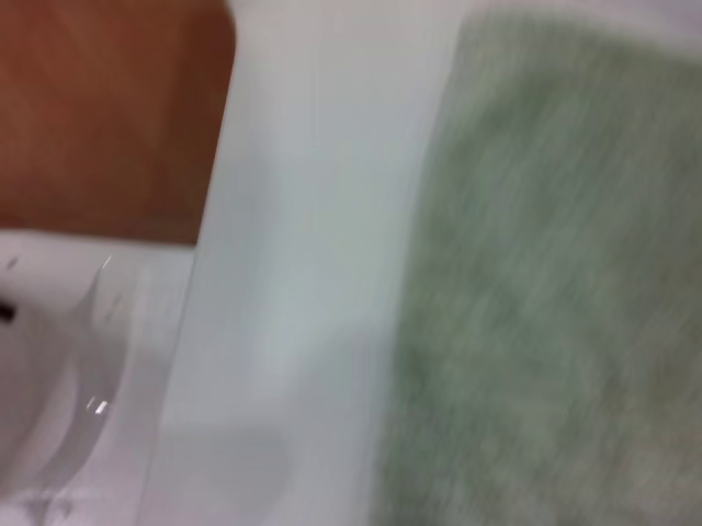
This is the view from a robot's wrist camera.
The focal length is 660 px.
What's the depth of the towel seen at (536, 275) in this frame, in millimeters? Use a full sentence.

Seen from the camera, the towel seen at (536, 275) lies at a depth of 280 millimeters.

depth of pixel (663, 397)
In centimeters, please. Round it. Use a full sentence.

Pixel (663, 397) is at a depth of 27 centimeters.

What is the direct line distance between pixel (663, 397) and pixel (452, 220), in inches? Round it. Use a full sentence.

Pixel (663, 397) and pixel (452, 220) sit about 4 inches from each other.

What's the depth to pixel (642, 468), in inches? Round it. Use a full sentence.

Seen from the camera, pixel (642, 468) lies at a depth of 10 inches.

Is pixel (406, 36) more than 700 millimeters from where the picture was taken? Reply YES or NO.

NO

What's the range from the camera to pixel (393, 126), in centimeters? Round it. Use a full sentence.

Along the camera's viewing axis, pixel (393, 126) is 30 centimeters out.

